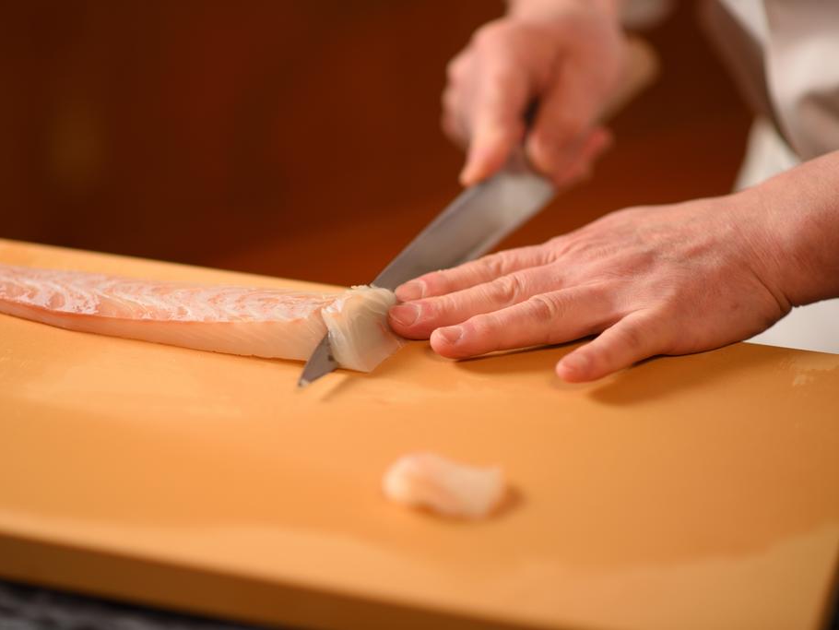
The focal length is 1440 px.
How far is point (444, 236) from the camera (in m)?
0.621
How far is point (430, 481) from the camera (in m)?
0.455
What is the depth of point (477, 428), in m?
0.501
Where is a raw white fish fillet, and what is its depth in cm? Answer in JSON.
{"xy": [179, 309], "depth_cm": 55.0}
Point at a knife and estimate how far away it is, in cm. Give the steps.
Location: (482, 211)
Opposite edges: (298, 382), (655, 58)
Apparent size = √((655 − 298)² + (382 − 58)²) = 482 px
Actual size ≈ 21.8 cm
Depth = focal length × actual size ÷ apparent size = 1440 × 21.8 ÷ 482 = 65.1 cm
